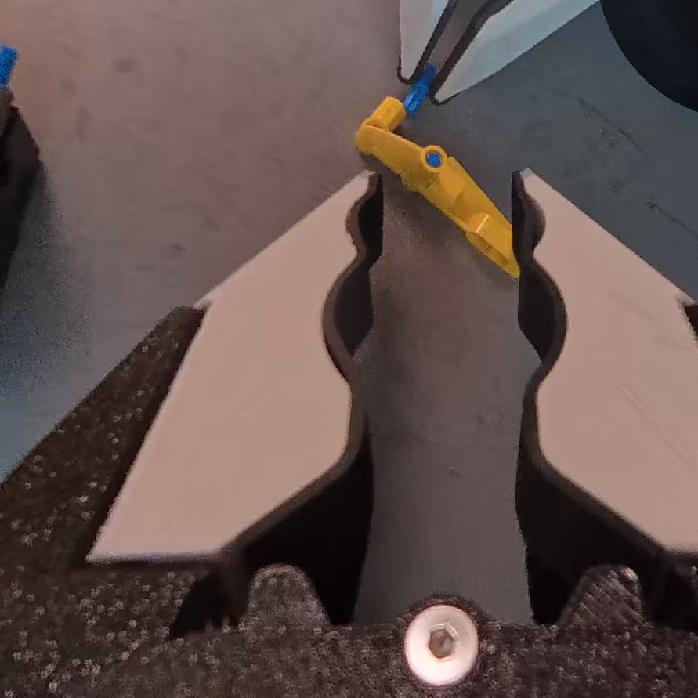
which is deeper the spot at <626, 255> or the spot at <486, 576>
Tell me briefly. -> The spot at <486, 576> is the more distant one.
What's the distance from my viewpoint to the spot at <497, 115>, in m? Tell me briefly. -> It's about 0.179m away.
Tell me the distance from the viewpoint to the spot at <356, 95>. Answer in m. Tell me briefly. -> About 0.168m from the camera.
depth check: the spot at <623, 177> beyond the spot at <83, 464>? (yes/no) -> yes
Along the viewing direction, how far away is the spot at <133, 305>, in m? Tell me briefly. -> The depth is 0.152m.
